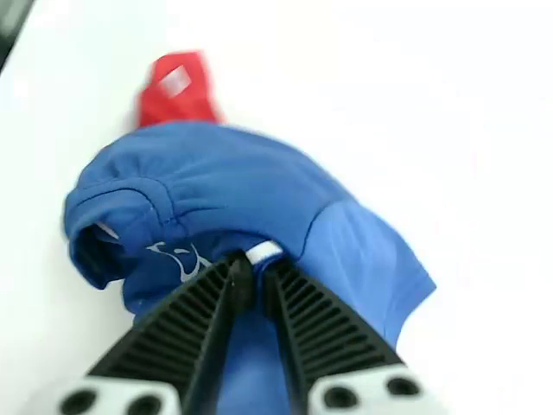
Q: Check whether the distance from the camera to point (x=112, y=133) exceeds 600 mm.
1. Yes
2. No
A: 2
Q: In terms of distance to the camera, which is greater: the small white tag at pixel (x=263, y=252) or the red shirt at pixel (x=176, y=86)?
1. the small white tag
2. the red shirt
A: 2
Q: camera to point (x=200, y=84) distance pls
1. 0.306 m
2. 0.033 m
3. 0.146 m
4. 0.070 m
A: 1
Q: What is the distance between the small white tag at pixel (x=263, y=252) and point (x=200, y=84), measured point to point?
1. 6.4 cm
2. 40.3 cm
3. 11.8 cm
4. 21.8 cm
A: 4
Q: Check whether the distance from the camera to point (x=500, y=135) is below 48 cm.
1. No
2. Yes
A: 2
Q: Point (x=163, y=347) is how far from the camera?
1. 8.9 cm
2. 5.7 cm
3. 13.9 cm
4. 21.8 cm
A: 1
